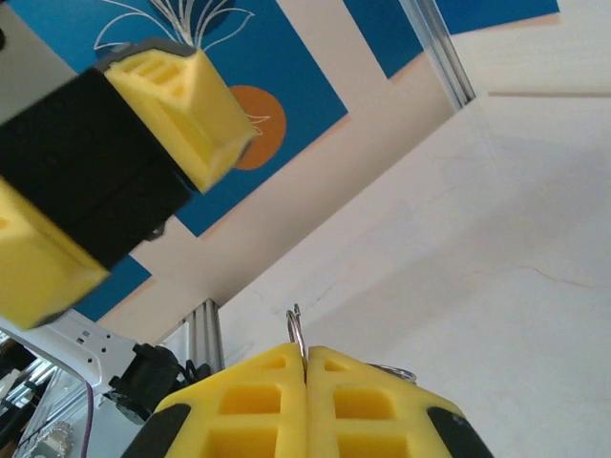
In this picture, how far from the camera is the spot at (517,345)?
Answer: 35.5 centimeters
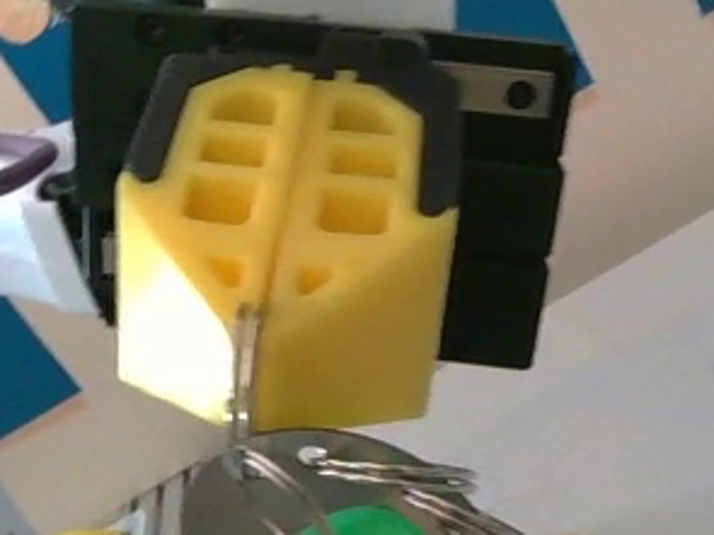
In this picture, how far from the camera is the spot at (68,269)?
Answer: 32.1 centimeters
